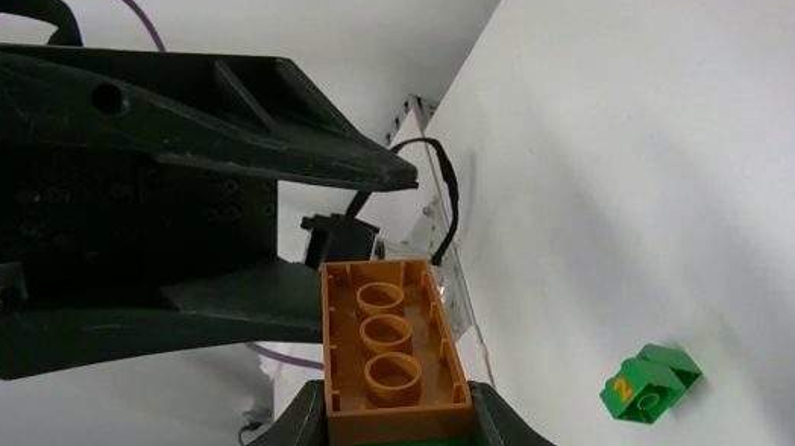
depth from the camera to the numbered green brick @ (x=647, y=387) About 33.3 cm.
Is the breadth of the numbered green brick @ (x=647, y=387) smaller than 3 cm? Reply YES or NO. NO
